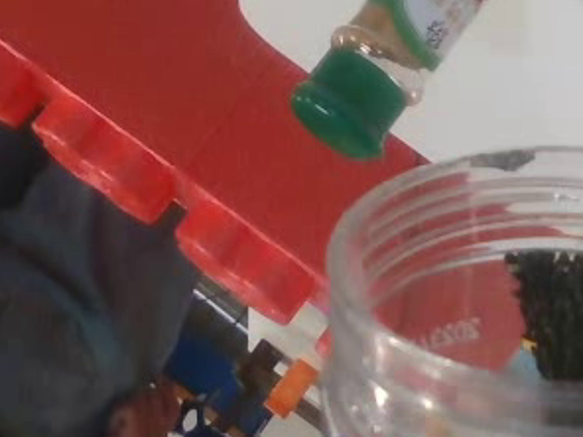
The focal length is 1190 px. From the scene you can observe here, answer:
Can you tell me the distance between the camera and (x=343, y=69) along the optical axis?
1.301ft

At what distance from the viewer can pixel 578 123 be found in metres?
0.52

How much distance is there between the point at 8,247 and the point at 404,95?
760 mm

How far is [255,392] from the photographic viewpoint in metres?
2.35

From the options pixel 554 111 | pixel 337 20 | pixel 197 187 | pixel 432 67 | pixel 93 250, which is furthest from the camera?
pixel 93 250

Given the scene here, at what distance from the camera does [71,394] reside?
1090 mm

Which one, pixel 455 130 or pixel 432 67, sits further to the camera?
pixel 455 130

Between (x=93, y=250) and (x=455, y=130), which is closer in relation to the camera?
(x=455, y=130)

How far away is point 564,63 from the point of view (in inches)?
19.04

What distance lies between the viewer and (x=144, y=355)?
1.14 m

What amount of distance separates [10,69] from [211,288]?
74.58 inches

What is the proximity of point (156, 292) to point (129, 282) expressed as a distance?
3.2 centimetres

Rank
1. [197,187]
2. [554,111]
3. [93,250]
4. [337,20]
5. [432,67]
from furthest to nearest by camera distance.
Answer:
1. [93,250]
2. [197,187]
3. [337,20]
4. [554,111]
5. [432,67]

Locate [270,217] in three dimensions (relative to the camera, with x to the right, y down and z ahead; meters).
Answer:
(-0.016, -0.001, 0.935)

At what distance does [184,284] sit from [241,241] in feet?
0.78

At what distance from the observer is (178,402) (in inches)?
47.51

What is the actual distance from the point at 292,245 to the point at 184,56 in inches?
6.94

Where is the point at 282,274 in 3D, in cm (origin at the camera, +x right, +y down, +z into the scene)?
(-0.7, 4.4, 94.0)

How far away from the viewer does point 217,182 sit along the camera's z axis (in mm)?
941

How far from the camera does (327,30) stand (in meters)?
0.63

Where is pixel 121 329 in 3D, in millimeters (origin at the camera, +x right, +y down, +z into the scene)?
(-159, 104, 1115)

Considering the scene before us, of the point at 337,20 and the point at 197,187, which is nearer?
the point at 337,20

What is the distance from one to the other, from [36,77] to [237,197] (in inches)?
7.73
